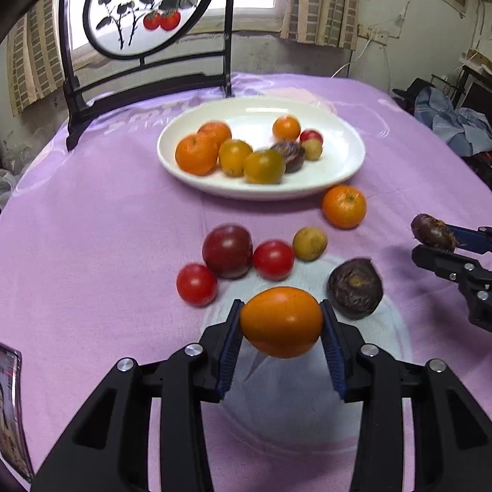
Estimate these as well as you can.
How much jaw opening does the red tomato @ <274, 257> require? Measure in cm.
around 3.0 cm

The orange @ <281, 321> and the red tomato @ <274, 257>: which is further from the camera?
the red tomato

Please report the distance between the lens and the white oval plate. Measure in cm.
around 32.2 cm

